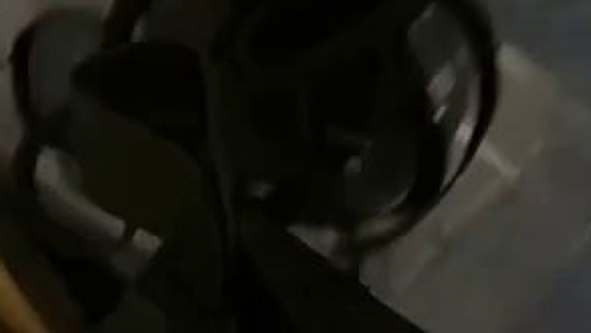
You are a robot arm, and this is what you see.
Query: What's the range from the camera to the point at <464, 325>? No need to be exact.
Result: Around 263 millimeters.
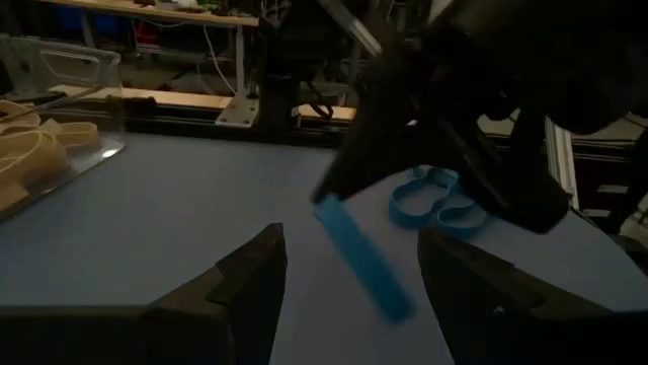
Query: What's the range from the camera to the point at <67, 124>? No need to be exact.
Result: Around 382 millimeters.
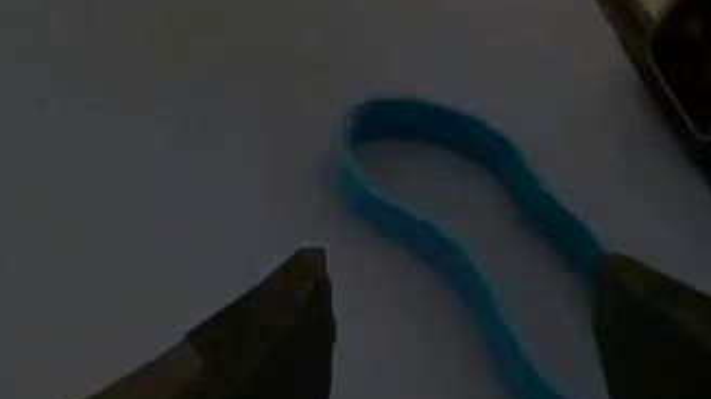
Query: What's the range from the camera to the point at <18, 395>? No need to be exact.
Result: Around 155 millimeters.
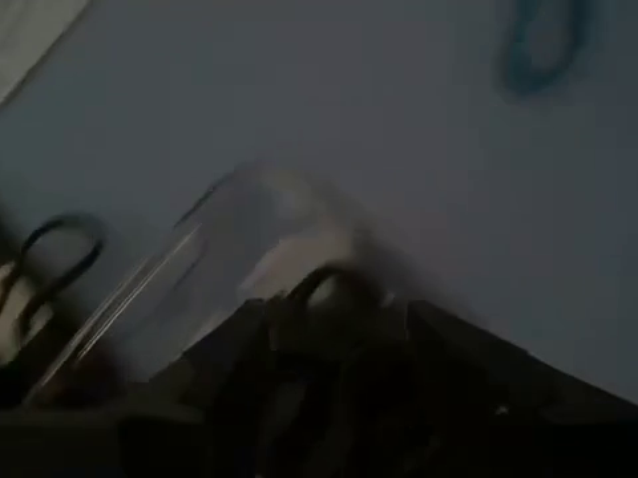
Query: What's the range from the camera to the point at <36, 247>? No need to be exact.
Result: Around 282 millimeters.
